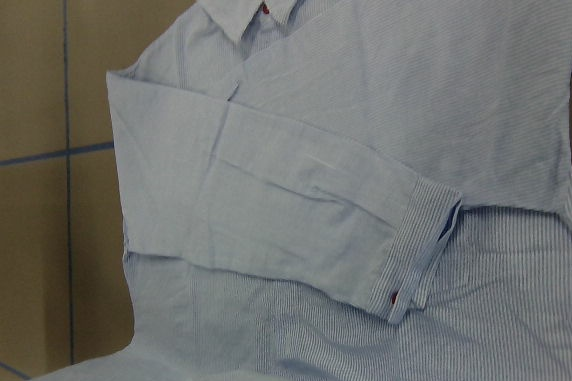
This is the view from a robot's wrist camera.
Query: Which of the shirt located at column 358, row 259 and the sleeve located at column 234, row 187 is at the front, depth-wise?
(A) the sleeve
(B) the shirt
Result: (B) the shirt
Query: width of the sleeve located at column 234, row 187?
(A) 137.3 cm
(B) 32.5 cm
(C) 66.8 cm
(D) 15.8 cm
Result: (D) 15.8 cm
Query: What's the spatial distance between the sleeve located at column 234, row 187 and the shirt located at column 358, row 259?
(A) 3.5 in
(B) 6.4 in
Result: (B) 6.4 in
